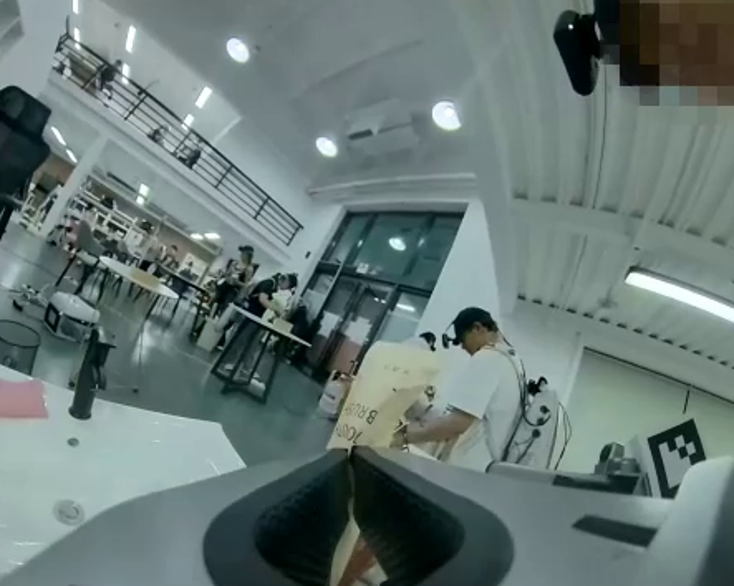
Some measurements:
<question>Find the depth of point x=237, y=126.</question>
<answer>219 in.</answer>
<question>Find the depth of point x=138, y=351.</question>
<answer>66 in.</answer>
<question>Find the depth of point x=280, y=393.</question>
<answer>116 in.</answer>
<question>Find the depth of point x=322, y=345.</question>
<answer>212 in.</answer>
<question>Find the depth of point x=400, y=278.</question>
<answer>201 in.</answer>
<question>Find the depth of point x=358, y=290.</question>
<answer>220 in.</answer>
